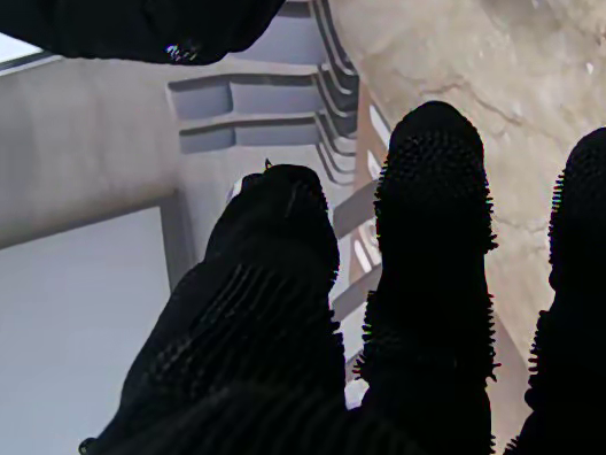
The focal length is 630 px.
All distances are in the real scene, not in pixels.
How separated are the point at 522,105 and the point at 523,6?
0.07m

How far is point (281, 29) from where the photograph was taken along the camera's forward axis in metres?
0.96

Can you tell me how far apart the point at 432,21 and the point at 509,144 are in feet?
0.41

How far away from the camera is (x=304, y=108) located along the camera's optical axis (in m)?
0.93

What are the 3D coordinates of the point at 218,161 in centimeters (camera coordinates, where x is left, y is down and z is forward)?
(11.0, -9.2, 89.0)

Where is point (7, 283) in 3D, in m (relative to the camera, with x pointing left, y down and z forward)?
(0.327, 0.060, 0.792)

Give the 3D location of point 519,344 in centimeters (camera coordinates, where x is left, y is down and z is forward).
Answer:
(-19.6, 10.6, 55.2)

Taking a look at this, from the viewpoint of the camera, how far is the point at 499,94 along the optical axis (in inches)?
14.77

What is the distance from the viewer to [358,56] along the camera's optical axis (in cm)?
82.3

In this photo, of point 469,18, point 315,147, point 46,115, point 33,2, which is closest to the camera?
point 33,2

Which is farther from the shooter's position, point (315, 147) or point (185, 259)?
point (315, 147)

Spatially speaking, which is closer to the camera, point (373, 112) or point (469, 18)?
point (469, 18)

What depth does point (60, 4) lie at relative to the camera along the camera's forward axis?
170 millimetres

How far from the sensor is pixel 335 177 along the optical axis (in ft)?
2.72

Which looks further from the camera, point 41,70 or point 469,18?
point 41,70

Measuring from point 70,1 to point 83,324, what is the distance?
0.61 m

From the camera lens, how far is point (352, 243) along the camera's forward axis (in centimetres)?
73.4

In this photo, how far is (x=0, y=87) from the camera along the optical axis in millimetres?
981

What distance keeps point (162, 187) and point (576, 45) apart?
0.68 meters

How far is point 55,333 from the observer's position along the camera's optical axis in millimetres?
734

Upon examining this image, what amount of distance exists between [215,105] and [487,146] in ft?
1.95

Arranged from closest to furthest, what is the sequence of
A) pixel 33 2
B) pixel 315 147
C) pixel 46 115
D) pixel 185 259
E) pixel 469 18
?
pixel 33 2, pixel 469 18, pixel 185 259, pixel 315 147, pixel 46 115

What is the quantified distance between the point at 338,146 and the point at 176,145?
0.756 feet
